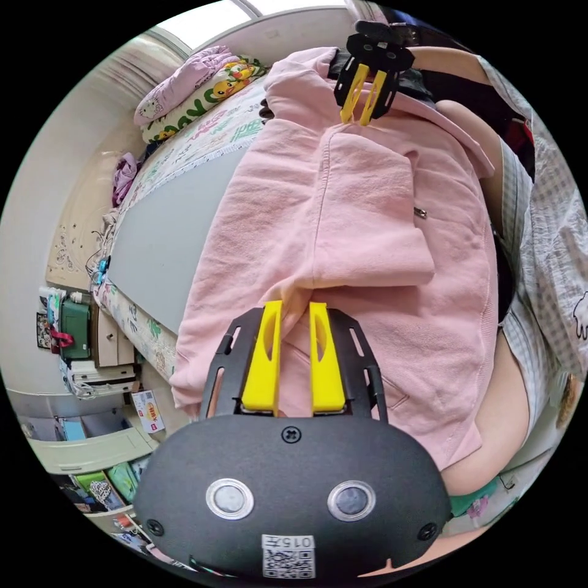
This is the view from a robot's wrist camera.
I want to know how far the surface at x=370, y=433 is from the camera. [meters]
Somewhere near 0.044 m.
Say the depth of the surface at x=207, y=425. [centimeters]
About 4.6 cm from the camera.
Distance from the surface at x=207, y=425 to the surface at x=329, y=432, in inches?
About 1.7 in, straight-line.
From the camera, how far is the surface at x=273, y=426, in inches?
Roughly 1.9 in from the viewpoint.
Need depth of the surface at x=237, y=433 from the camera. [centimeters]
Close to 4.5 cm.
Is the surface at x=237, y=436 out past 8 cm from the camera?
No
